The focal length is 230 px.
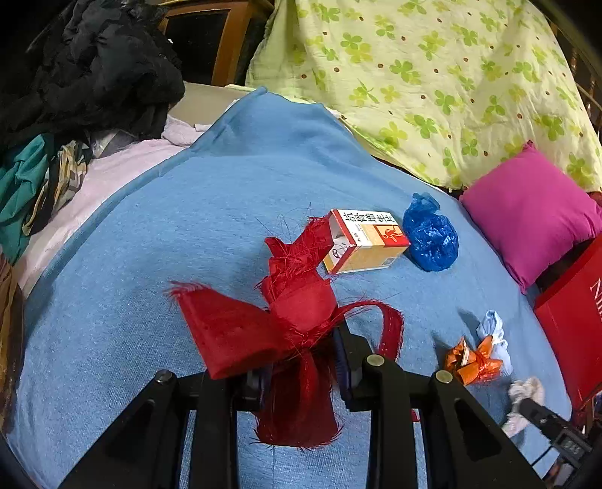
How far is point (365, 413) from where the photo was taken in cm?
13.3

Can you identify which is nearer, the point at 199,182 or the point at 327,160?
the point at 199,182

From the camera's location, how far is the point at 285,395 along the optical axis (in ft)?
0.277

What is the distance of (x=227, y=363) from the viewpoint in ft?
0.197

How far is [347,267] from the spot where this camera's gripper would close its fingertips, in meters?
0.103

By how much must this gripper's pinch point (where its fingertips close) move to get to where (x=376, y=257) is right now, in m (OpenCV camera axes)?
(0.075, -0.036, 0.089)

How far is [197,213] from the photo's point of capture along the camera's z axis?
0.741 ft

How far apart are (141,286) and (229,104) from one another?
0.473 meters

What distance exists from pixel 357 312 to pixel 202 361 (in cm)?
13.5

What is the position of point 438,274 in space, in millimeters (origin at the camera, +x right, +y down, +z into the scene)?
(184, 20, 268)

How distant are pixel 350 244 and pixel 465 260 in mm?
259

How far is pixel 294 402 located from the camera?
0.083 metres

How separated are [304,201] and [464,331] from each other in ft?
0.846

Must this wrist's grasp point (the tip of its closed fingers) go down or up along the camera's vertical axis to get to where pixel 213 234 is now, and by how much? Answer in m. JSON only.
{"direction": "up", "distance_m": 0.058}

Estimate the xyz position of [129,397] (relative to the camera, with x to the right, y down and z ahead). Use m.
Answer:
(-0.108, 0.088, 0.096)

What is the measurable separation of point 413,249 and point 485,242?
35.0 cm

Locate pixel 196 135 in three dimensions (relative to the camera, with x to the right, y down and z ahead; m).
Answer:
(-0.201, -0.239, 0.368)

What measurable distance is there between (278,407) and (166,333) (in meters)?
0.100

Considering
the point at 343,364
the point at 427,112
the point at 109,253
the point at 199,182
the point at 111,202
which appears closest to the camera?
the point at 343,364

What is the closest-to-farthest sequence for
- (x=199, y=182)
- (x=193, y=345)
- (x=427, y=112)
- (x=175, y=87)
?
(x=193, y=345)
(x=199, y=182)
(x=175, y=87)
(x=427, y=112)

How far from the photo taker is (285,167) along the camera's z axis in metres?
0.356

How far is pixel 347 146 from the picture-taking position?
1.510 feet

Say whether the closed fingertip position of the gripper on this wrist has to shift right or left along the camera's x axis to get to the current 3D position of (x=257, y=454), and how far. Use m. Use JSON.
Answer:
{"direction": "left", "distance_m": 0.026}

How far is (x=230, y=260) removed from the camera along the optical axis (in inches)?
7.75

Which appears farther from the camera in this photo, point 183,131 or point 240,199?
point 183,131

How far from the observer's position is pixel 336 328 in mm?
99

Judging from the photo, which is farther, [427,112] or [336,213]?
[427,112]
